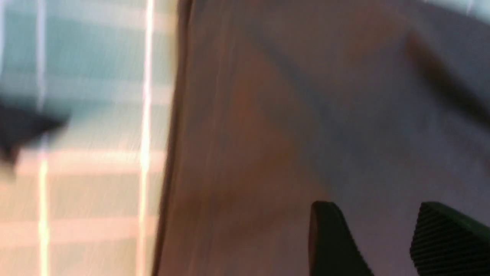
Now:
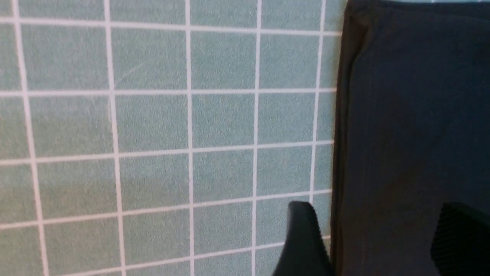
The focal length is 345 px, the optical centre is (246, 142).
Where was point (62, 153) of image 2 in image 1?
out of view
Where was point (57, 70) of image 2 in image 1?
out of view
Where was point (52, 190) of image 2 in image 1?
out of view
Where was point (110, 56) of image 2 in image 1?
[46, 259]
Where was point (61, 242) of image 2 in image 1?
out of view
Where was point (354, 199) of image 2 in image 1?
out of view
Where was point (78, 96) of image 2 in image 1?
out of view
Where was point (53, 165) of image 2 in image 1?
out of view
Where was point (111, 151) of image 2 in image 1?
out of view
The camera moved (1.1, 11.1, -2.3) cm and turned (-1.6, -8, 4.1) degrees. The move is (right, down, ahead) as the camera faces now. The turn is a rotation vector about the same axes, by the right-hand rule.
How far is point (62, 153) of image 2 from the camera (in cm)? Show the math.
In image 1: out of view, so can't triangulate
Estimated depth ≈ 21.3 cm
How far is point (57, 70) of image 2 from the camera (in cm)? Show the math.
In image 1: out of view, so can't triangulate
Estimated depth ≈ 20.2 cm
